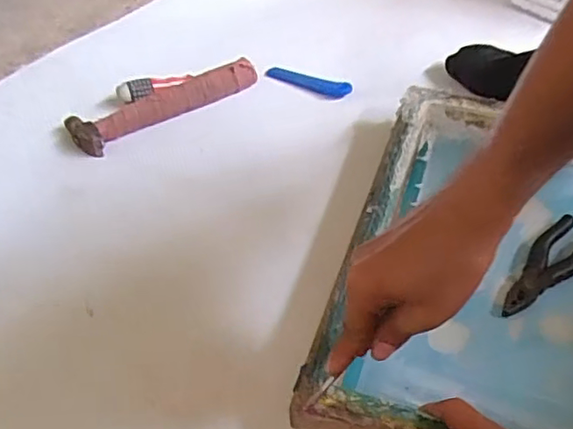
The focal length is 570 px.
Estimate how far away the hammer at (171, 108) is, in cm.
75.9
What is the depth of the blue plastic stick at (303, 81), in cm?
81.3
